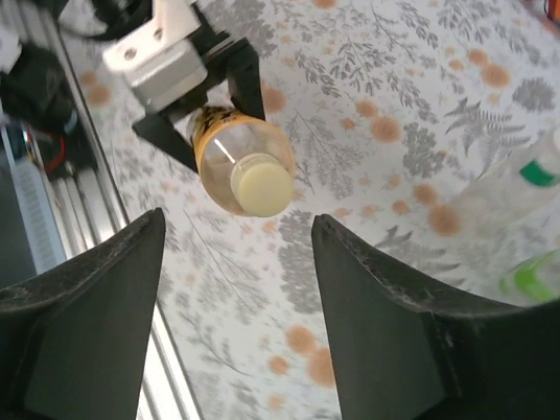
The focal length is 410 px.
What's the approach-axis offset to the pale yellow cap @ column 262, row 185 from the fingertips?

4.7 cm.

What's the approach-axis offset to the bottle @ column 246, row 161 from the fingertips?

6.0 cm.

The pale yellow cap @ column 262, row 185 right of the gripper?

Yes.

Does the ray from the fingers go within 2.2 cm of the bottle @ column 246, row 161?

No.

